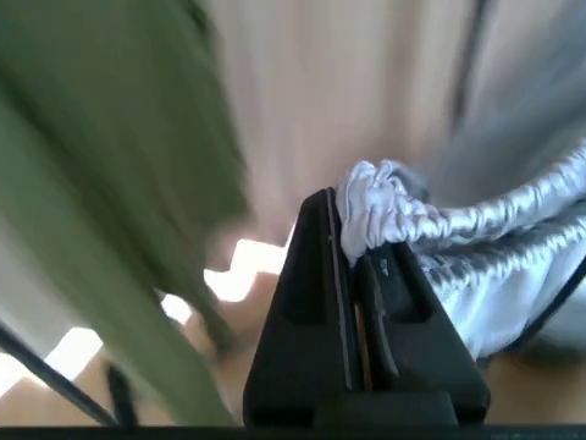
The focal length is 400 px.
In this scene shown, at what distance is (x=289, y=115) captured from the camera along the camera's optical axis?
874 mm

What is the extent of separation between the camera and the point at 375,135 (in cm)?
101.0

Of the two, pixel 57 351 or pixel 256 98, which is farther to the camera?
pixel 57 351

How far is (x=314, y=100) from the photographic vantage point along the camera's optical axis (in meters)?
0.872

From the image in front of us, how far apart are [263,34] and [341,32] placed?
16.4 cm

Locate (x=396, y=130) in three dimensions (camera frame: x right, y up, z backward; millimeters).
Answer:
(265, 231, -1029)

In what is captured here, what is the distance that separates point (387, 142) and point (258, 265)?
485 mm

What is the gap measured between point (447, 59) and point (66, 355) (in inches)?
46.86

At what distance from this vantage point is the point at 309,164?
39.09 inches

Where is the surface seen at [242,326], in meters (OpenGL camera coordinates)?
(-0.131, -0.276, -1.048)

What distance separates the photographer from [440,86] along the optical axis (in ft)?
3.267

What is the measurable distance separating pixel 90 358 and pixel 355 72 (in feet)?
3.060

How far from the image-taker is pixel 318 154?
0.981 m

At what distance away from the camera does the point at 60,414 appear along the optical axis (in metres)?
0.945

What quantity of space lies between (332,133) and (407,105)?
0.209m

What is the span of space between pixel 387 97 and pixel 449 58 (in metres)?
0.181

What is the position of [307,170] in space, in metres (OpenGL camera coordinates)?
(0.034, 0.121, -0.994)

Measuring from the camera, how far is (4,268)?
0.825 m

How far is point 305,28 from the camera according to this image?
29.71 inches
